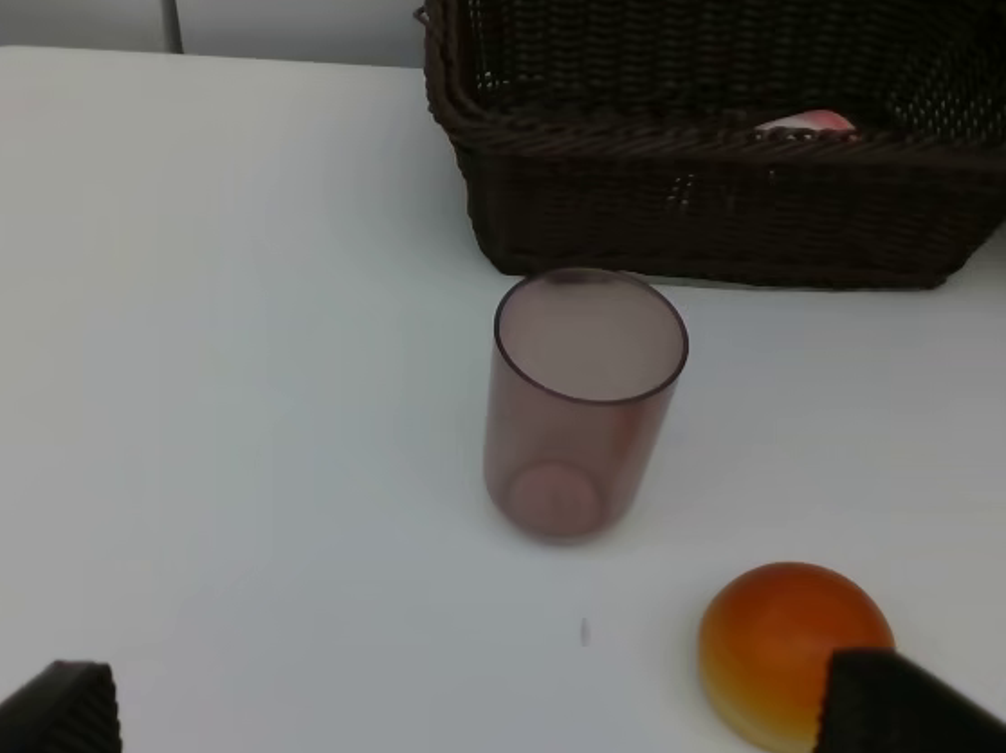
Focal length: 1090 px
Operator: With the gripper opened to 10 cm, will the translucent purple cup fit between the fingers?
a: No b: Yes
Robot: b
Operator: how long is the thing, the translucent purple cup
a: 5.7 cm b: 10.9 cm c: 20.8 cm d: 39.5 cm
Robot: b
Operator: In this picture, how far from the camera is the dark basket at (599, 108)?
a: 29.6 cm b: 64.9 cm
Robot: b
